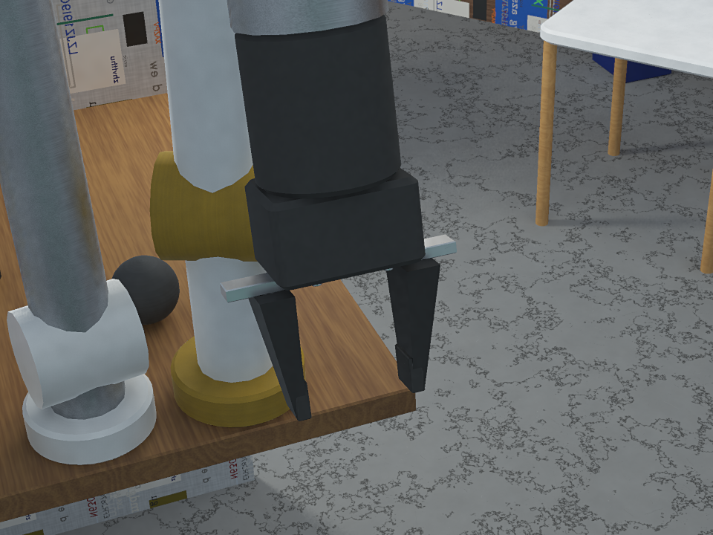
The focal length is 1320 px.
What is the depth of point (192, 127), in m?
1.083
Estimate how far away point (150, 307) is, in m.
1.316
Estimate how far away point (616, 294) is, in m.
2.672
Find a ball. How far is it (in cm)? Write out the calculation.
Location: (149, 287)
Edges: (131, 258), (168, 314)
Span in the image = sqrt((168 - 131)^2 + (314 - 258)^2) = 67 px
Physical span ≈ 6.8 cm
Depth = focal length * physical span / span in the image = 1320 * 6.8 / 67 = 134.0 cm
